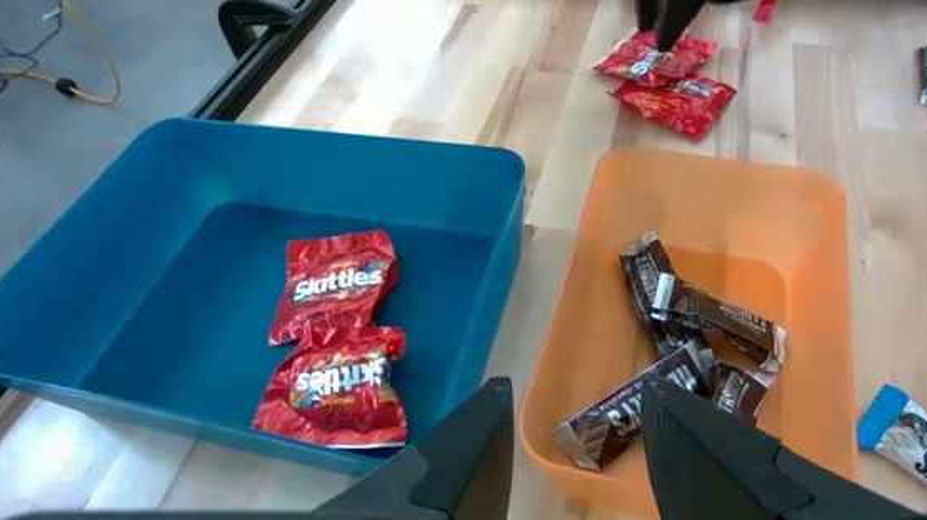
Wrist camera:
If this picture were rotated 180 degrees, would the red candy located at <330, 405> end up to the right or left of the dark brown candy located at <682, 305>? right
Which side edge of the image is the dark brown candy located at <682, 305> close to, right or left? right
